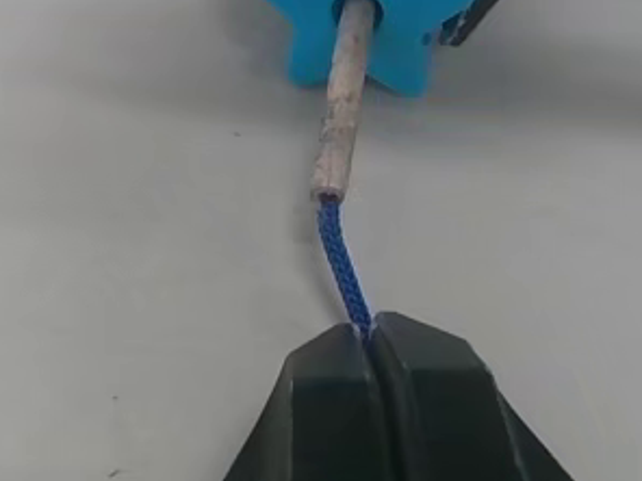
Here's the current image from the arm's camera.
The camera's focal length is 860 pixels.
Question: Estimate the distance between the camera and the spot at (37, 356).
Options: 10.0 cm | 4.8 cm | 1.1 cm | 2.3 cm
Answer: 10.0 cm

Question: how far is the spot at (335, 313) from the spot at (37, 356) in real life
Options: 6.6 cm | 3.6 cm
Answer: 3.6 cm

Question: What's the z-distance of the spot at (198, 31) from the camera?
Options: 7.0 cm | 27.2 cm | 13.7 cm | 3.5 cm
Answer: 13.7 cm

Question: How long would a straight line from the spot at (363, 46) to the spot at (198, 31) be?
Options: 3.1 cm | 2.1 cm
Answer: 3.1 cm

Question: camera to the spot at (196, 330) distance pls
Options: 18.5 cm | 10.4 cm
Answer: 10.4 cm

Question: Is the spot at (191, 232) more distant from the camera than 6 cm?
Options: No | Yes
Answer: Yes

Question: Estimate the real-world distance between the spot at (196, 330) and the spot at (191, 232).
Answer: 1.5 cm

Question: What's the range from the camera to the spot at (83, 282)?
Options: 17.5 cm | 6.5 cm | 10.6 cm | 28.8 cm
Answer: 10.6 cm

